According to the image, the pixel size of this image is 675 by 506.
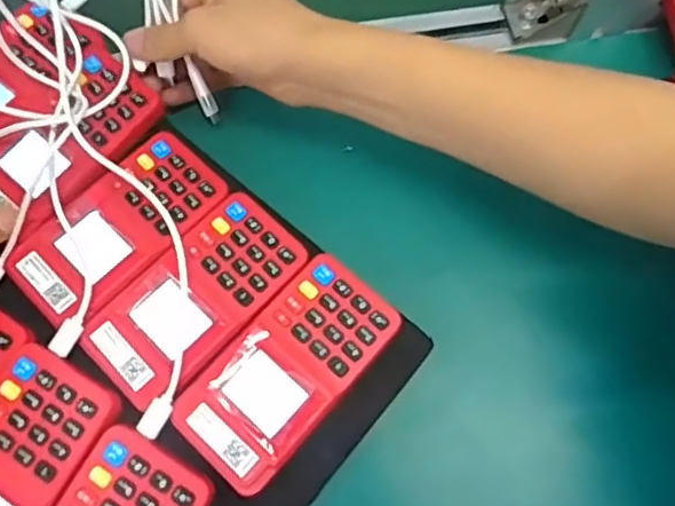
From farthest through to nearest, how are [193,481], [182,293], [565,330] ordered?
1. [565,330]
2. [182,293]
3. [193,481]

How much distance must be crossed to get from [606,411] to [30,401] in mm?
326

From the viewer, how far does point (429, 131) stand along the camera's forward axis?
0.364 meters

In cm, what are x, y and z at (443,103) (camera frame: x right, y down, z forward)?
(5.3, -7.8, 34.8)

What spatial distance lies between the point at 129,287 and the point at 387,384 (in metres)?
0.148

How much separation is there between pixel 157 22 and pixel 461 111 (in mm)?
191

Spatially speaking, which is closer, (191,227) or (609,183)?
(609,183)

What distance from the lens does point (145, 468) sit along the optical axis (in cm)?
33.6

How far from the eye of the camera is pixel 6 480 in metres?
0.334

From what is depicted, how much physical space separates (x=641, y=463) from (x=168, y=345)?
0.927 feet

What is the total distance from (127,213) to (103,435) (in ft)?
0.394

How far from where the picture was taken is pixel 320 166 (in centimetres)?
44.7

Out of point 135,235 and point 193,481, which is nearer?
point 193,481

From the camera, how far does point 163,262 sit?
37.7cm

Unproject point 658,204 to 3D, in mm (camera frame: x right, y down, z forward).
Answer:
(154, -25, 338)

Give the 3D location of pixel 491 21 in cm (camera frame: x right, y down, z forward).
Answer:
(10.7, -16.4, 47.4)

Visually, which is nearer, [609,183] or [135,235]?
[609,183]

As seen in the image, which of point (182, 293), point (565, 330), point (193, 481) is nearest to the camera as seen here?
point (193, 481)

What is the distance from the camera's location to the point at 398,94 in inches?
13.90

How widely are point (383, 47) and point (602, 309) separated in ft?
0.668

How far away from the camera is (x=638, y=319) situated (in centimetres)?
40.6

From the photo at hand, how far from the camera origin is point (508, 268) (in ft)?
1.439

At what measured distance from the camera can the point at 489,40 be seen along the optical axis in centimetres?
46.8
